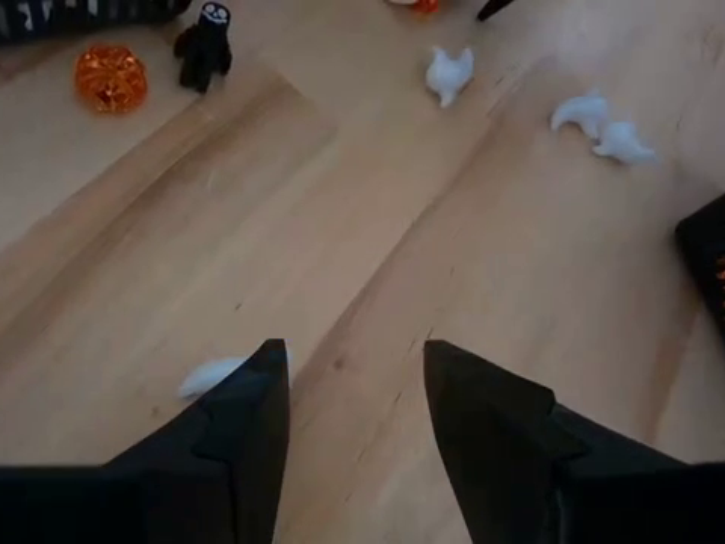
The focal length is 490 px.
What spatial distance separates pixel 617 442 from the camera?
0.215ft

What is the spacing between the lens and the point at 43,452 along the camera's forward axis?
0.126 meters

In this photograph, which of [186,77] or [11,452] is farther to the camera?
[186,77]

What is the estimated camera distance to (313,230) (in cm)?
18.1

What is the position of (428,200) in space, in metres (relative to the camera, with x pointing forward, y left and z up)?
(0.208, -0.027, 0.030)

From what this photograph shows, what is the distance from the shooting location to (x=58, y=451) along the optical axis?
0.418ft

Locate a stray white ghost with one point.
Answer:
(209, 372)

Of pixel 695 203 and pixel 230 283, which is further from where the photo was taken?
pixel 695 203

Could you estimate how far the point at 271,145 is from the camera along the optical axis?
0.185m

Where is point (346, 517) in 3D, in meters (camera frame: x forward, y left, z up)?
(0.155, 0.005, -0.078)

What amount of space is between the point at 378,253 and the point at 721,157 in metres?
0.247

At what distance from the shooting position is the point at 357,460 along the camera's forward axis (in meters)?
0.162

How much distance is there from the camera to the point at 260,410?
0.229 ft

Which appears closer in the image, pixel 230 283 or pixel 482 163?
pixel 230 283

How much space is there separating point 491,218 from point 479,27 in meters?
0.109

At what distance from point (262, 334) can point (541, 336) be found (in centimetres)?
11.9

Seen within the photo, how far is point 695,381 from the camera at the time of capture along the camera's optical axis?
24.1cm

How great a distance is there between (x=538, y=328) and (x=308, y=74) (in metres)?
0.143
